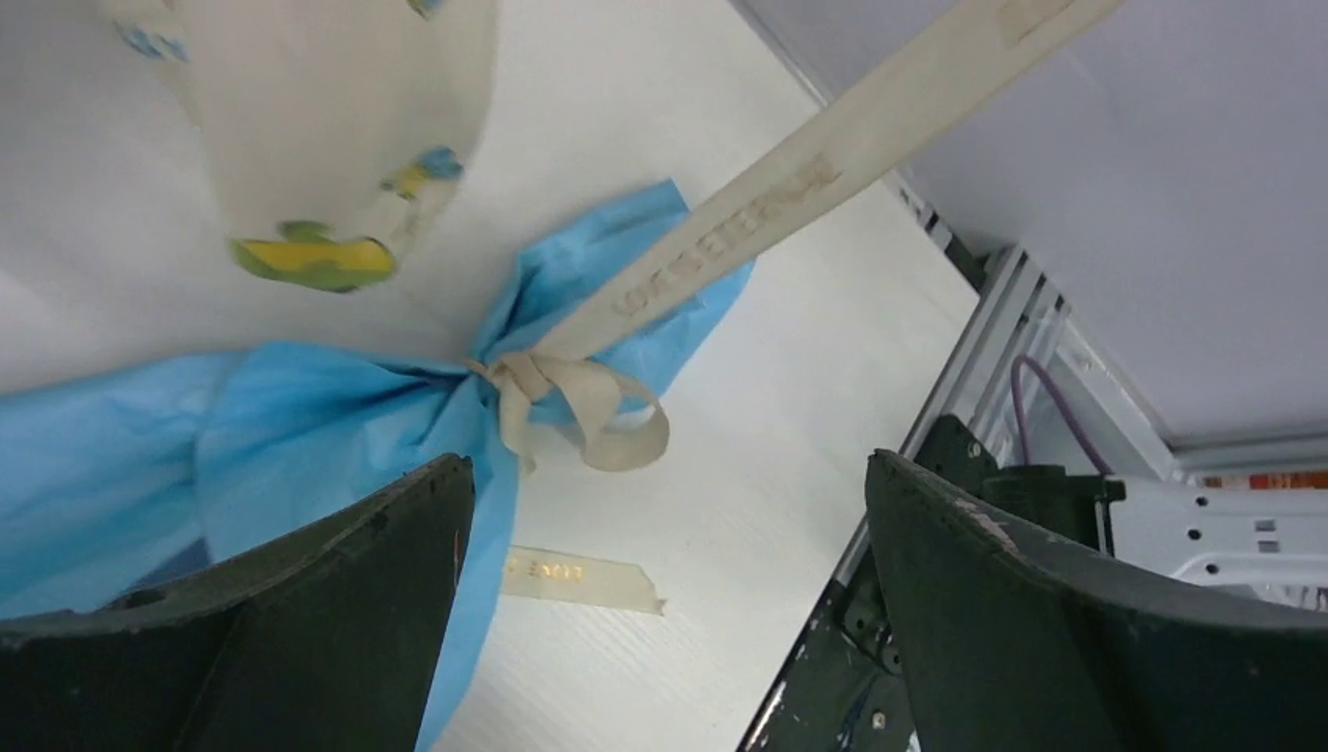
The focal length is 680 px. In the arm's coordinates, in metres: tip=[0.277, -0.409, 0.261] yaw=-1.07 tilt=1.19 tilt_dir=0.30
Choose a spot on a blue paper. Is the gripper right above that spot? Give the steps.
Blue paper: pixel (213, 447)
Where the gripper would land: (468, 521)
Offset right in the picture ≈ -0.114 m
Offset up in the picture ≈ 0.026 m
Picture right, in the arm's axes = (cos(yaw), sin(yaw)) = (cos(-1.07), sin(-1.07)) = (0.480, -0.877)
Picture up, in the arm's axes = (-sin(yaw), cos(yaw)) = (0.877, 0.480)
Move = offset right × picture right + offset up × picture up = -0.114 × (0.480, -0.877) + 0.026 × (0.877, 0.480) = (-0.032, 0.112) m
New position = tip + move = (0.277, -0.409) + (-0.032, 0.112) = (0.245, -0.297) m
Length of the move = √((-0.032)² + 0.112²) = 0.116 m
Lined up (within 0.02 m)? 0.116 ≥ 0.02, so no
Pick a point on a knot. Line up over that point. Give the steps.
Knot: pixel (523, 375)
Where the gripper would land: (468, 521)
Offset right in the picture ≈ 0.010 m
Offset up in the picture ≈ 0.065 m
Picture right, in the arm's axes = (cos(yaw), sin(yaw)) = (cos(-1.07), sin(-1.07)) = (0.480, -0.877)
Picture up, in the arm's axes = (-sin(yaw), cos(yaw)) = (0.877, 0.480)
Move = offset right × picture right + offset up × picture up = 0.010 × (0.480, -0.877) + 0.065 × (0.877, 0.480) = (0.062, 0.022) m
New position = tip + move = (0.277, -0.409) + (0.062, 0.022) = (0.339, -0.387) m
Length of the move = √(0.062² + 0.022²) = 0.066 m
Lined up to begin with (within 0.02 m)? 0.066 ≥ 0.02, so no
